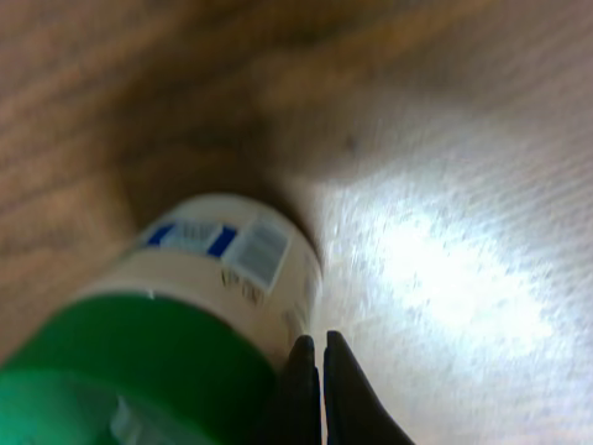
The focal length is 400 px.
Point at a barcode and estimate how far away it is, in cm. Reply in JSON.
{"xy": [255, 258], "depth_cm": 10.8}
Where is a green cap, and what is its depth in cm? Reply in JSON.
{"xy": [134, 351], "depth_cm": 7.3}
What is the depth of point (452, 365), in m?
0.158
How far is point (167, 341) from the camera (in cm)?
7.7
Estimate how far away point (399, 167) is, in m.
0.130
